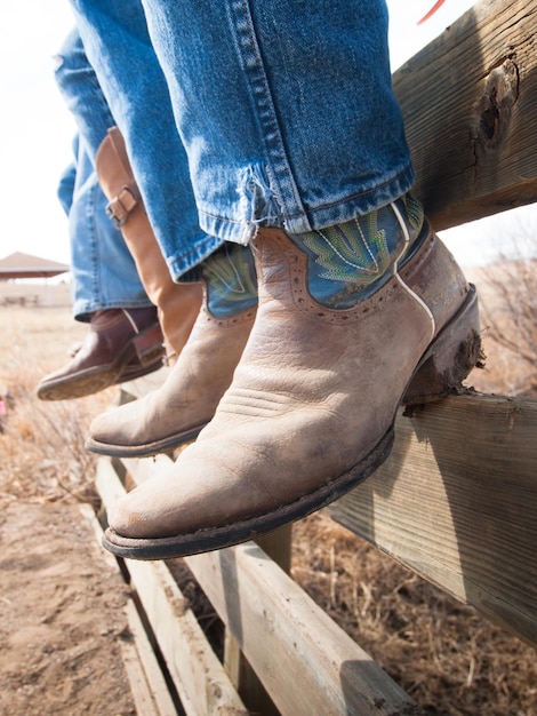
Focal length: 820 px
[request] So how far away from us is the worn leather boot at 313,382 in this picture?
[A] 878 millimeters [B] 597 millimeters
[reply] [B] 597 millimeters
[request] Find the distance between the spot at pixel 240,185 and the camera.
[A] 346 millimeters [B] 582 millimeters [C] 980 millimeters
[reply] [B] 582 millimeters
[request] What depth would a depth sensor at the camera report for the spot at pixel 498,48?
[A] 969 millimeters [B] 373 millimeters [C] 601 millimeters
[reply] [C] 601 millimeters
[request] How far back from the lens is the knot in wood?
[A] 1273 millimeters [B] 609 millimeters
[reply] [B] 609 millimeters
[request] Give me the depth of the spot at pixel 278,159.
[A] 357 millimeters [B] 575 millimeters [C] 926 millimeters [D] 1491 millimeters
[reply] [B] 575 millimeters
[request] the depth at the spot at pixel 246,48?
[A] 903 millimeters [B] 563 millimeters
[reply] [B] 563 millimeters
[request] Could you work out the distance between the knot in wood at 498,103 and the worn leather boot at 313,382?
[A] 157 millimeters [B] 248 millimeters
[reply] [B] 248 millimeters
